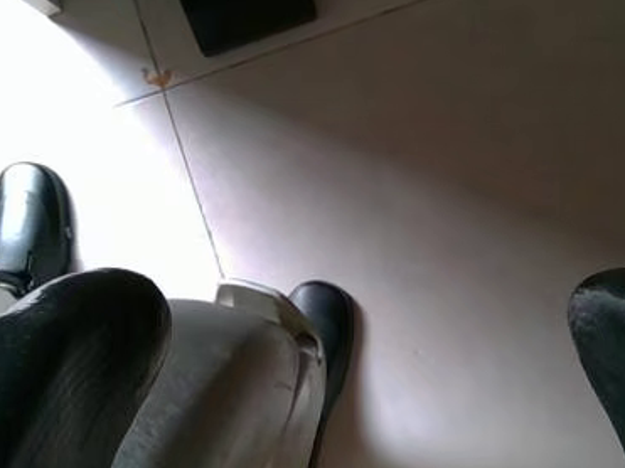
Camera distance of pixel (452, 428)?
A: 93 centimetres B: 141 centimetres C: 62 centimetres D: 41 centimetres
C
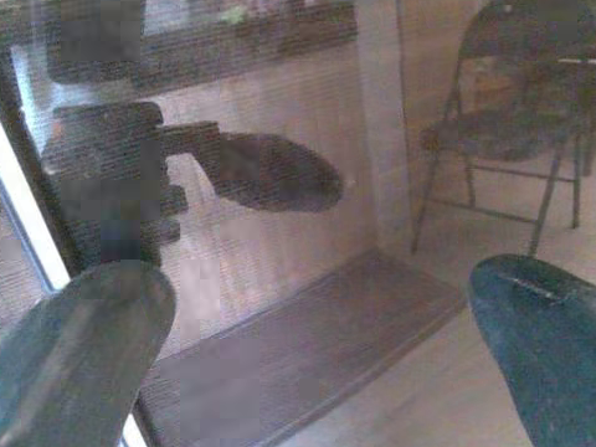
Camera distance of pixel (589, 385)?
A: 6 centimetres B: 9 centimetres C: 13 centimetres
A
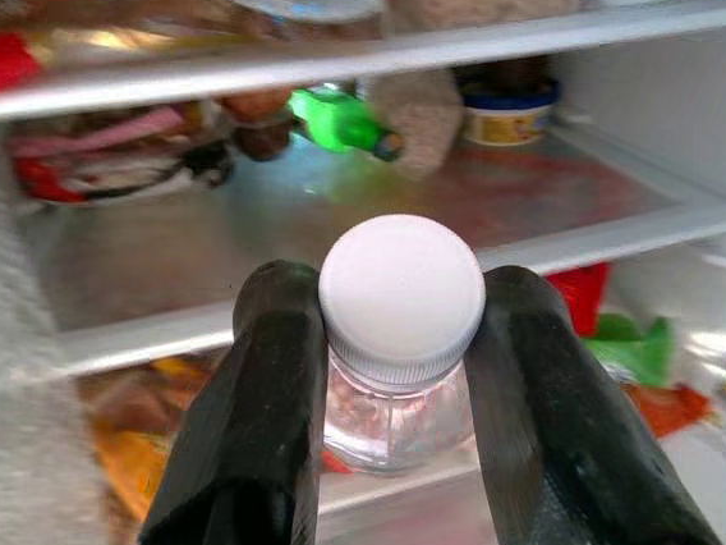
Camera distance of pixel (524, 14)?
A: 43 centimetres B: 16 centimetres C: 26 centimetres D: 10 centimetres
C
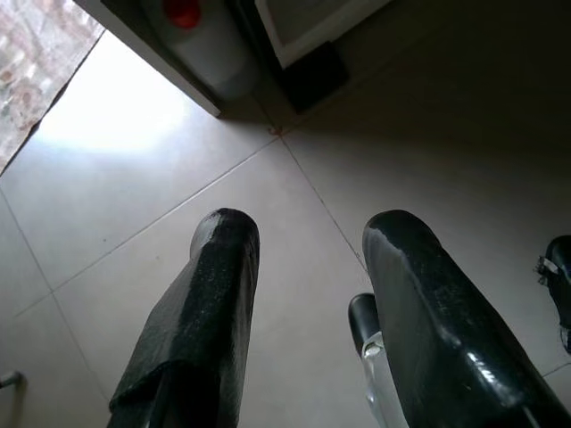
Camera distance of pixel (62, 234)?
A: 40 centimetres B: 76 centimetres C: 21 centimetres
B
